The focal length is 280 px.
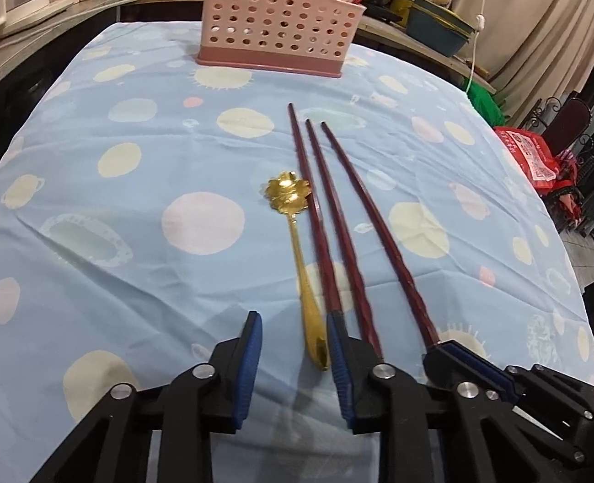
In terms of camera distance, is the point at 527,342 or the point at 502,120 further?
the point at 502,120

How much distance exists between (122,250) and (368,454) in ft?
0.550

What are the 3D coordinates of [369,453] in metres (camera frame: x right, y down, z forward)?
(0.036, 0.104, 0.107)

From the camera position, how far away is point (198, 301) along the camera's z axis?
0.131m

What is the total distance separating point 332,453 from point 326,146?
0.213 m

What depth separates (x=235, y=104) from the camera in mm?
230

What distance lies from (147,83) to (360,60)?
1.090ft

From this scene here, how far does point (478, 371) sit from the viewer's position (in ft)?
0.380

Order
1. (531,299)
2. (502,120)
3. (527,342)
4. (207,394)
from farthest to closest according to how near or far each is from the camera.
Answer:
(502,120), (531,299), (527,342), (207,394)

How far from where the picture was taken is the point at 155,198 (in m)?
0.157

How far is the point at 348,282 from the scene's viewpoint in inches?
6.21

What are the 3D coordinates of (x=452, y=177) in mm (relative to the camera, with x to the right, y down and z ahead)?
(158, -65, 250)

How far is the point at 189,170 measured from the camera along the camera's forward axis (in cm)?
17.5

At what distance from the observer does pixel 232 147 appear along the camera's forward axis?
197mm

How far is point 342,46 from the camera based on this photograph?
28.4cm

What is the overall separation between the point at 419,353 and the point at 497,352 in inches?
3.03

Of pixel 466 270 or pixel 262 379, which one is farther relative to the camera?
pixel 466 270

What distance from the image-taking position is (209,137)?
0.198 metres

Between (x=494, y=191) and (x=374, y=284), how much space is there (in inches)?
9.02

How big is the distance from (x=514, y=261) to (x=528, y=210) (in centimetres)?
13.3

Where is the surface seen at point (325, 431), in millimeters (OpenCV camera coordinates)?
(14, 89, 110)

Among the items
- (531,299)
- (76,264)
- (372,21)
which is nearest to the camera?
(76,264)

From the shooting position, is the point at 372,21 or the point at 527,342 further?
the point at 372,21
